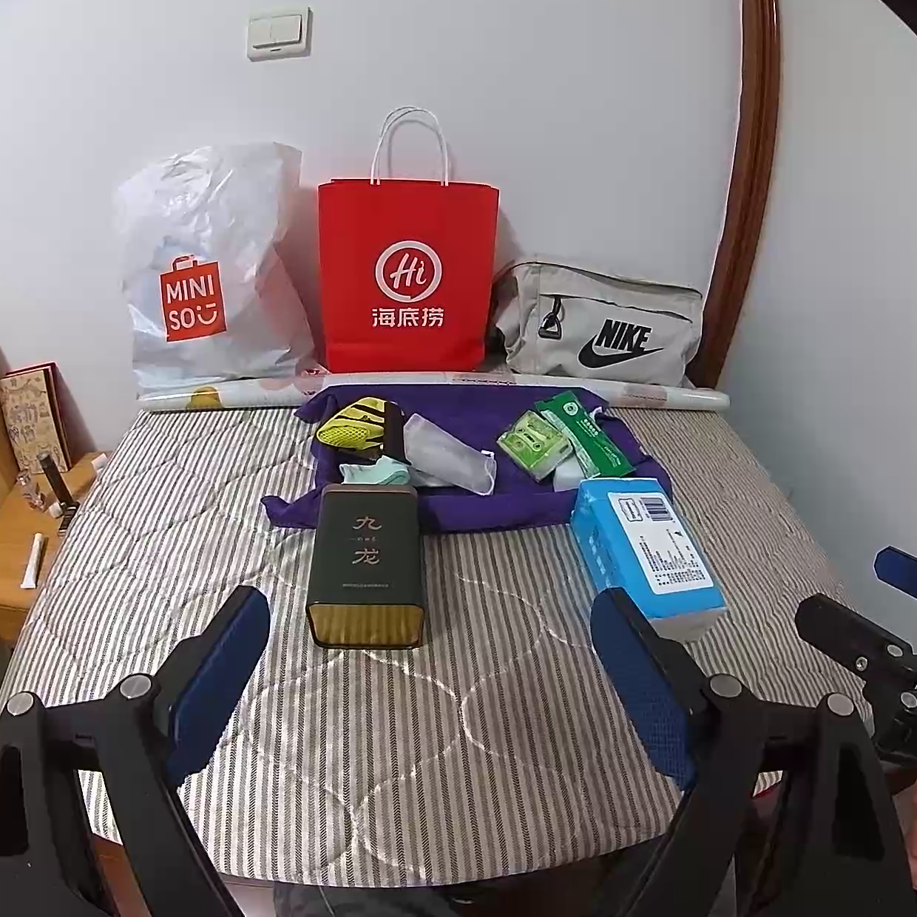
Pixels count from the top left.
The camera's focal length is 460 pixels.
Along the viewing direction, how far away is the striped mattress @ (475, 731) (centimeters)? Around 27.5 cm.
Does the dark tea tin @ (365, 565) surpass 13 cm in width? no
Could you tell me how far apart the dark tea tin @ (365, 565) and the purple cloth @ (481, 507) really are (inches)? roughly 5.4 in
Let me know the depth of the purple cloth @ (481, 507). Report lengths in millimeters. I'd say 403 mm.
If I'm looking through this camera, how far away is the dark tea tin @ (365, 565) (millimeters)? The dark tea tin @ (365, 565) sits about 306 mm away.
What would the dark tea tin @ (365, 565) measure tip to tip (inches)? Around 5.1 in, longest side.
